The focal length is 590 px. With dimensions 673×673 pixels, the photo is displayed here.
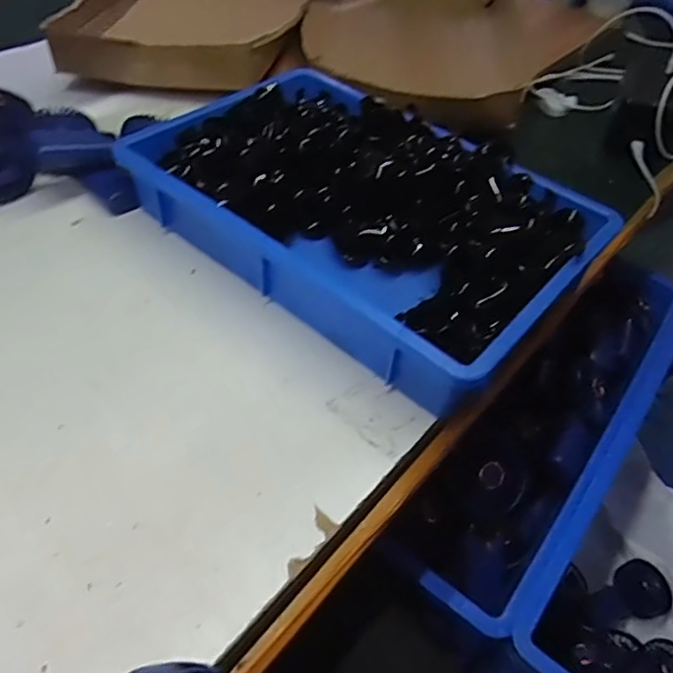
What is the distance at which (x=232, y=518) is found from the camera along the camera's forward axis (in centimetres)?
42.1

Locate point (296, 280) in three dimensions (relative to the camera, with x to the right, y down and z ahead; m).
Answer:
(-0.035, -0.048, 0.508)

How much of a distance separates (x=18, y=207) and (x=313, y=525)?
0.492 m

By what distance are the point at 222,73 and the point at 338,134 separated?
0.282 m

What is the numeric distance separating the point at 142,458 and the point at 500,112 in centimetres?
63.5

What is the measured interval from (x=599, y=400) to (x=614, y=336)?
0.405ft

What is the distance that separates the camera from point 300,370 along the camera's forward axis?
512 millimetres

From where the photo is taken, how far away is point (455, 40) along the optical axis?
3.358 ft

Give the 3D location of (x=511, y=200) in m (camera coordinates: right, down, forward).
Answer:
(0.176, -0.137, 0.591)

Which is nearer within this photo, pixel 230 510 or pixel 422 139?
pixel 230 510

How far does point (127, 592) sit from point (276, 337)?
238mm

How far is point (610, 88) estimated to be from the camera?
3.291ft

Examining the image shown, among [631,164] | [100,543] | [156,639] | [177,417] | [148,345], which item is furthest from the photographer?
[631,164]

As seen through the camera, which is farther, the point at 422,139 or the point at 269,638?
the point at 422,139

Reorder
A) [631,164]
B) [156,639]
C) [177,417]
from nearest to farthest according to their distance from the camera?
[156,639] < [177,417] < [631,164]

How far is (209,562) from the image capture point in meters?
0.399

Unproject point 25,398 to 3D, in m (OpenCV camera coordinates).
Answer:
(-0.249, 0.050, 0.473)

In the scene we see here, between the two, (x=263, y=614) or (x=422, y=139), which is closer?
(x=263, y=614)

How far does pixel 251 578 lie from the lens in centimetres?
39.2

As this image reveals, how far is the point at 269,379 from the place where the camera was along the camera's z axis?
50.4cm

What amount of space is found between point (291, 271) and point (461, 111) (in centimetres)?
41.5

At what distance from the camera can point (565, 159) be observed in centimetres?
89.4

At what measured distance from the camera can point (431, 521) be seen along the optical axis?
24.49 inches
